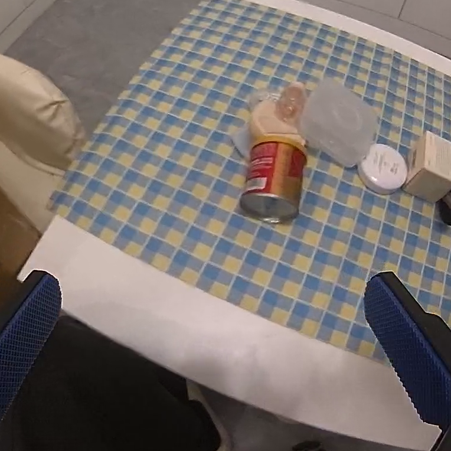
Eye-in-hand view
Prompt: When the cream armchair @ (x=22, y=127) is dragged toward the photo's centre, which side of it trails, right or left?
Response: left

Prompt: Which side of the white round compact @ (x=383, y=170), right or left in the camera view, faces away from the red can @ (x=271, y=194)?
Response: right

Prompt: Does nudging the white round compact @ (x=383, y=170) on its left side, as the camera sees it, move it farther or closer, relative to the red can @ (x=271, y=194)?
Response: farther

